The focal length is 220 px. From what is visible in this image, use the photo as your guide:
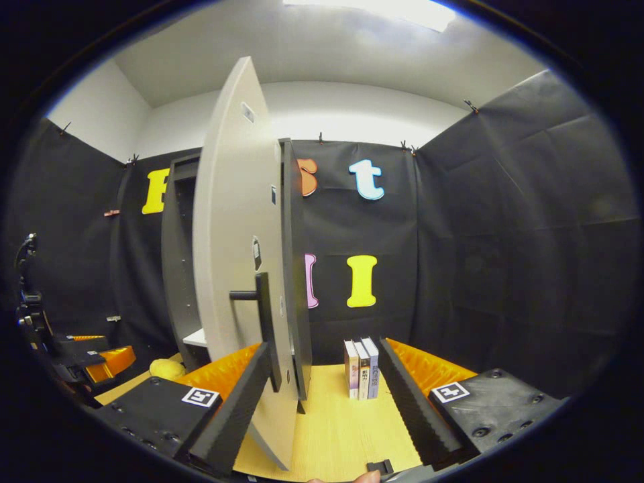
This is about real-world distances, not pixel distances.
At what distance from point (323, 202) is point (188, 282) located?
2.307 feet

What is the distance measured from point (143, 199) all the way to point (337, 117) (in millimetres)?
1304

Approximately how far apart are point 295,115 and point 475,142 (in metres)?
1.072

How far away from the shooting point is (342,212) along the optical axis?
1.008 meters

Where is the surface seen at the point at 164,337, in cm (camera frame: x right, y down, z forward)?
(-89.6, 60.6, 85.6)

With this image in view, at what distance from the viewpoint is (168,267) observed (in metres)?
0.506

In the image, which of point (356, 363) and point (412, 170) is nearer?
point (356, 363)

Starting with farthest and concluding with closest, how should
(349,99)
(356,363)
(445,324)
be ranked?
(349,99), (445,324), (356,363)

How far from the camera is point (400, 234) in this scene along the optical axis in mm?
1018

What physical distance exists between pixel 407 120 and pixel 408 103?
0.254 m

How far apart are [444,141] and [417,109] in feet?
2.237

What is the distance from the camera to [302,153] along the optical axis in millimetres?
1023

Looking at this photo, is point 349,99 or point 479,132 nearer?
point 479,132

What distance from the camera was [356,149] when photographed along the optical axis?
104.5 centimetres

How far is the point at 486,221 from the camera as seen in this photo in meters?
0.637

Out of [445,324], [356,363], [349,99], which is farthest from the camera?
[349,99]

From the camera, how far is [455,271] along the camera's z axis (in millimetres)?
794

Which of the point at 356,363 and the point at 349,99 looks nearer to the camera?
the point at 356,363

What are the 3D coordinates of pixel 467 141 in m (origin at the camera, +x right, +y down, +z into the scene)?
(0.619, -0.492, 0.670)

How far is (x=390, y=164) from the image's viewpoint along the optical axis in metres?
1.047

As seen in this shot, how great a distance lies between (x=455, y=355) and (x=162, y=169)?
186.3 centimetres

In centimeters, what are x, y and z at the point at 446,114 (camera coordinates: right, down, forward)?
(98.6, -115.4, 121.0)

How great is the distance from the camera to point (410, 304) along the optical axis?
0.990 meters
